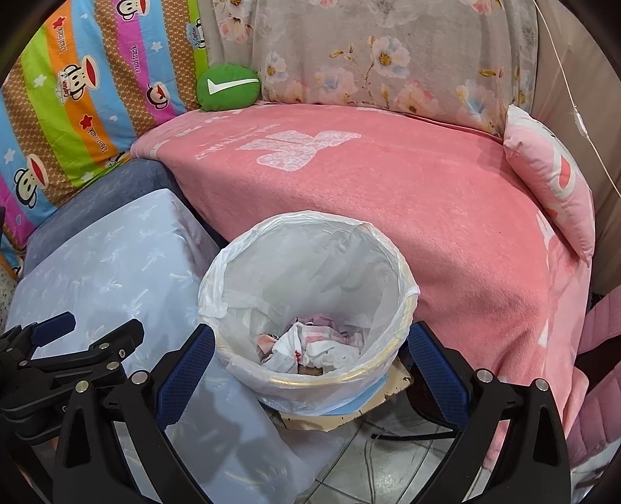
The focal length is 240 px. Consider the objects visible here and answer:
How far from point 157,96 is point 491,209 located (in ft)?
4.330

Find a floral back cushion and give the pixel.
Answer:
[369,50]

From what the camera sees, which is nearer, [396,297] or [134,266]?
[396,297]

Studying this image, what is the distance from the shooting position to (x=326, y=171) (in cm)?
40.3

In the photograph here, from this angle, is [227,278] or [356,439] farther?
[356,439]

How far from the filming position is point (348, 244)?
0.354 metres

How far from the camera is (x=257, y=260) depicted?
35.0 centimetres

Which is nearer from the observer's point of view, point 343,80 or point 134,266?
point 134,266

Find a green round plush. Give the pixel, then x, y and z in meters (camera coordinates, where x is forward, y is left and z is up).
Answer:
[227, 87], at (0.936, 0.429, 0.882)

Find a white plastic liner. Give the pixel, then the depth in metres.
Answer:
(311, 268), 0.408 metres

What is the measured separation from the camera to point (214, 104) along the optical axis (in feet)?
3.204

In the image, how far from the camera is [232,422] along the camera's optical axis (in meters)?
0.172

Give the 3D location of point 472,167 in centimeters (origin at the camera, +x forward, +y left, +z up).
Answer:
(41.2, -35.1, 20.5)

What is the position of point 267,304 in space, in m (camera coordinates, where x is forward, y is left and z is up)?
(0.412, 0.077, -0.075)

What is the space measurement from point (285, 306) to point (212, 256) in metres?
0.235

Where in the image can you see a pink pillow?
(551, 182)

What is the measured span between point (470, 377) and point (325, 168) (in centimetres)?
40.4

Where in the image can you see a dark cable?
[408,437]

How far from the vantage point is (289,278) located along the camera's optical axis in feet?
1.373

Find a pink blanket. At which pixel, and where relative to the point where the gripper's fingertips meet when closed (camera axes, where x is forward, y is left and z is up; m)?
(388, 194), offset (0.218, -0.116, 0.139)

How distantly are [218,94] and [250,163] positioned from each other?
0.901 metres

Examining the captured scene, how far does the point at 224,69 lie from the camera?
91.0 cm

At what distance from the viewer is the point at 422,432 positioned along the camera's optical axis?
0.666 m
